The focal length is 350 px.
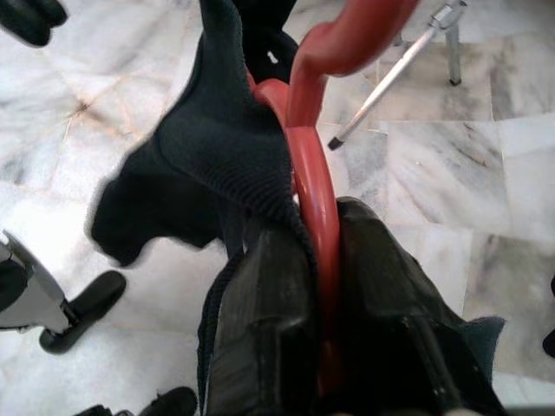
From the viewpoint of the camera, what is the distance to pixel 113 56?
103.0 centimetres

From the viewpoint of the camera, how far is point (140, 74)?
3.299 ft

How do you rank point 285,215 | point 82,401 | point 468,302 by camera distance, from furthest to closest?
1. point 468,302
2. point 82,401
3. point 285,215

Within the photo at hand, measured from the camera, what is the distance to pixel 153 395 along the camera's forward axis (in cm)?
68.3

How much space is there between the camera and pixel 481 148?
0.96 metres

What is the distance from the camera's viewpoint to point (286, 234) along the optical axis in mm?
68

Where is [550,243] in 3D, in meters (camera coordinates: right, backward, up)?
(0.673, -0.863, -0.101)

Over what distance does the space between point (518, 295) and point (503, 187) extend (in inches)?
10.99

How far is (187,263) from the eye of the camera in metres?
0.79

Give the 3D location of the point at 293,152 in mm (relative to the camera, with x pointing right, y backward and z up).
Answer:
(3, -74, 11)

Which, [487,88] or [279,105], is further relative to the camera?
[487,88]

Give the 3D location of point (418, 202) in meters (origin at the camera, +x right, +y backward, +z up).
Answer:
(0.356, -0.889, 0.001)

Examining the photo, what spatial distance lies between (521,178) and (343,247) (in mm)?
1073

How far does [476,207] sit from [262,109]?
0.95 metres

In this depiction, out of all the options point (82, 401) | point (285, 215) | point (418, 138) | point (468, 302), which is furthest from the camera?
point (418, 138)

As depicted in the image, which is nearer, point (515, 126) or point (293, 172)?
point (293, 172)

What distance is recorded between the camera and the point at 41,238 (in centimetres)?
79.8

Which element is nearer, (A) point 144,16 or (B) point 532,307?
(B) point 532,307

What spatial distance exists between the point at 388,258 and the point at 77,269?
0.86 meters

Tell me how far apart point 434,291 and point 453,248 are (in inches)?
34.81

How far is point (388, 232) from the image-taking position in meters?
0.07

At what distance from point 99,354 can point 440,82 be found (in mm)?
1137

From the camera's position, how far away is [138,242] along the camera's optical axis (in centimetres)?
29.9
